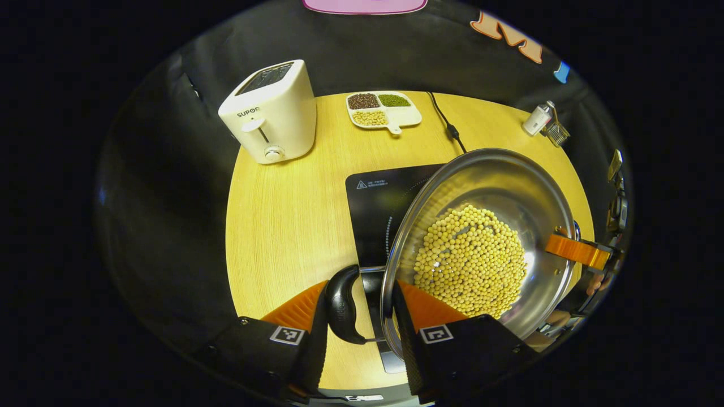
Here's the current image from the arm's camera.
Which is more close to camera, pixel (451, 94) or pixel (363, 250)? Tell me briefly. In the comparison between pixel (451, 94) and pixel (363, 250), the closer to the camera is pixel (363, 250).
between pixel (307, 208) and pixel (363, 317) which is further from camera
Tell me briefly. Of pixel (307, 208) and pixel (363, 317), the one sitting further away is pixel (307, 208).
Depth check: is pixel (500, 284) in front of pixel (456, 312) from the camera's point of view? no
16 in — is pixel (404, 259) closer than that to the camera? yes
Between pixel (363, 317) and pixel (404, 259), how far is it in inches? Tell me briefly. The distance separating pixel (404, 259) and pixel (363, 317) is roughly 4.2 in.
